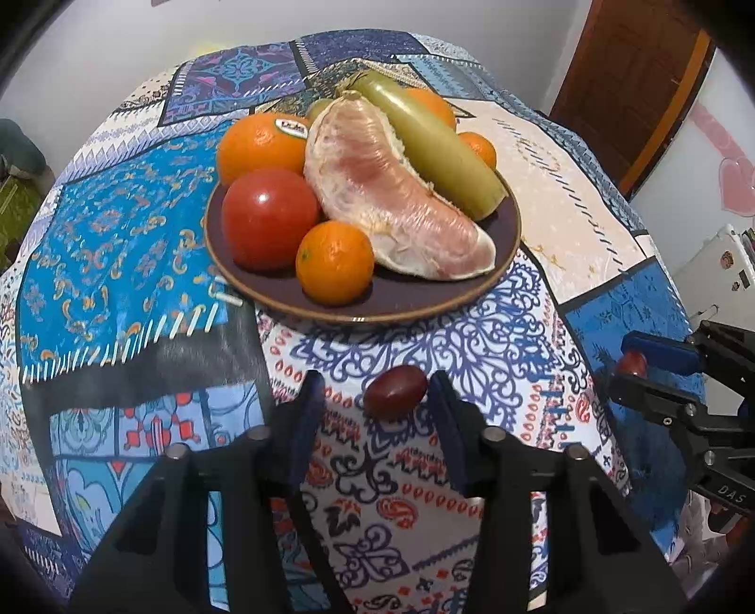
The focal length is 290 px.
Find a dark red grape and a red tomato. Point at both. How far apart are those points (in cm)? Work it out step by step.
Dark red grape: at (395, 391), depth ~ 11.0 cm
Red tomato: at (269, 217), depth ~ 11.0 cm
Offset across the image ~ 8.7 cm
Depth offset = 11.0 - 11.0 = 0.0 cm
Distance = sqrt(offset across the image**2 + depth offset**2) = sqrt(8.7**2 + 0.0**2) = 8.7 cm
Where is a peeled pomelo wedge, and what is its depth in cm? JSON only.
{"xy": [392, 189], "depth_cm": 12.2}
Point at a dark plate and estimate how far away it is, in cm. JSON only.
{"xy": [425, 302], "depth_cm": 12.2}
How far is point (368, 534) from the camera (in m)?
0.090
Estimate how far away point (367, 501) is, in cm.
9.8
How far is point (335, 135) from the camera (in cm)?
11.3
